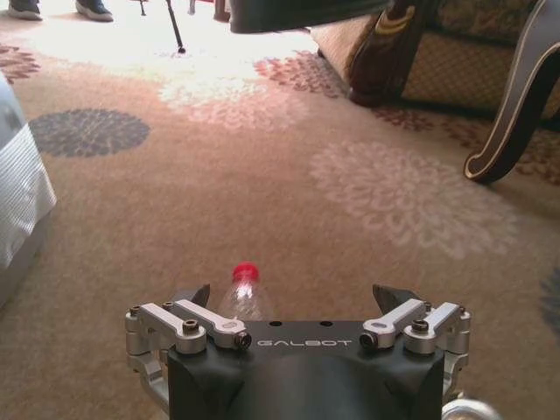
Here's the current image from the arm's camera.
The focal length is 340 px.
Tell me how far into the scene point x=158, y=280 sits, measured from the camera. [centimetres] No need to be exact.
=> Relative to the camera, point x=158, y=280 sits at a depth of 50 cm.
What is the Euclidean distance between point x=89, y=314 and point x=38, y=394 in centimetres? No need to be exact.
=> From point x=89, y=314 to point x=38, y=394 it is 10 cm.
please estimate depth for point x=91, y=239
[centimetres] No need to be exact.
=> The distance from the camera to point x=91, y=239 comes out to 55 cm.
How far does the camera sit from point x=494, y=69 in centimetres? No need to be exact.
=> The distance from the camera to point x=494, y=69 is 119 cm.
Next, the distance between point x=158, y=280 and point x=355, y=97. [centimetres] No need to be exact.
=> distance from point x=158, y=280 to point x=355, y=97 is roughly 103 cm
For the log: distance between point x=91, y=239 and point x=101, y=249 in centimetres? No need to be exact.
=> As the crow flies, point x=91, y=239 to point x=101, y=249 is 3 cm.
